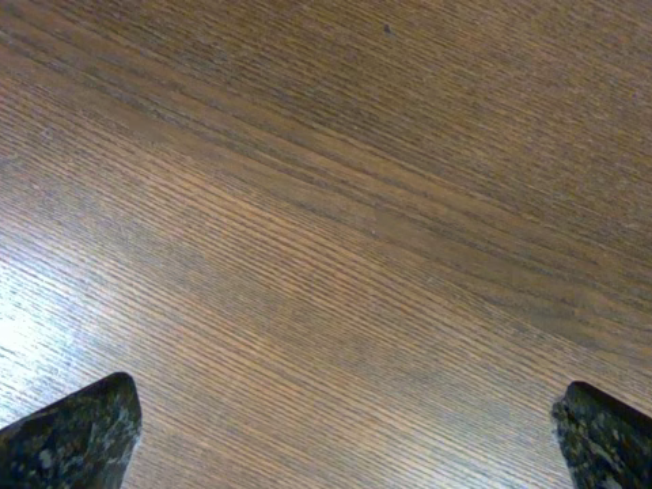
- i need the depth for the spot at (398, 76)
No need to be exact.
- about 17 cm
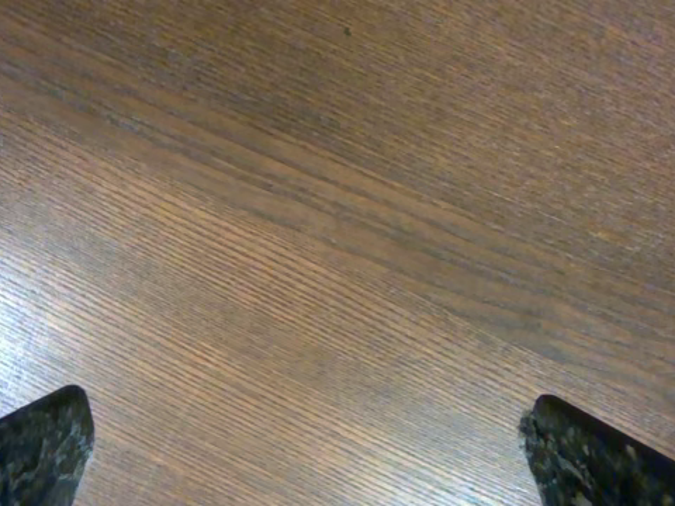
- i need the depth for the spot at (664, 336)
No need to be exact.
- about 17 cm
